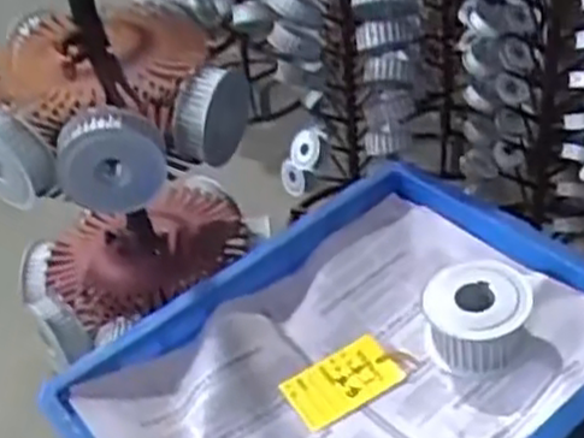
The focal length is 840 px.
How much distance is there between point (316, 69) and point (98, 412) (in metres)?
0.500

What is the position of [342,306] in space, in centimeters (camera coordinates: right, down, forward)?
(4.3, 7.5, 72.6)

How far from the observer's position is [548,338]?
26.17 inches

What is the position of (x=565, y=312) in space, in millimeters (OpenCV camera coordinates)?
(215, 74, 670)

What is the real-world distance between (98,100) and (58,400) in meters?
0.249

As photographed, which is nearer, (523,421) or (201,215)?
(523,421)

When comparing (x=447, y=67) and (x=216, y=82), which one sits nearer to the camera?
(x=216, y=82)

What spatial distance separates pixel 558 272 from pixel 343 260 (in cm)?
18.2

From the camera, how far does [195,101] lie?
0.760 metres

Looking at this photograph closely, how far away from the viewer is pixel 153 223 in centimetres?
97.0

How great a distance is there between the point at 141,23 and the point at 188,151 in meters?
0.135

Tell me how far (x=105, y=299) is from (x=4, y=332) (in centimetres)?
23.7

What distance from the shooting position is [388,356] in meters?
0.687

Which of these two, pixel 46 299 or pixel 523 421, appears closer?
pixel 523 421

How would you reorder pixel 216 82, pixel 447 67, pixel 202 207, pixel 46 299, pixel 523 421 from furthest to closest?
pixel 447 67 > pixel 202 207 > pixel 46 299 > pixel 216 82 > pixel 523 421

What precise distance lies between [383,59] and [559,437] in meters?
0.478

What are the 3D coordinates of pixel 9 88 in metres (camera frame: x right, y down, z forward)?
(-0.272, -0.126, 0.807)

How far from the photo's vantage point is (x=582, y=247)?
1029mm

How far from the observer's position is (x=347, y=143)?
3.455ft

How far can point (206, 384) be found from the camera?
26.15 inches

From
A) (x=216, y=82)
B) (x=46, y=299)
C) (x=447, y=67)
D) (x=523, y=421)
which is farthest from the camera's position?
(x=447, y=67)

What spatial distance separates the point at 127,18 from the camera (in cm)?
81.1

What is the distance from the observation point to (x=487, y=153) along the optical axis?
962 mm
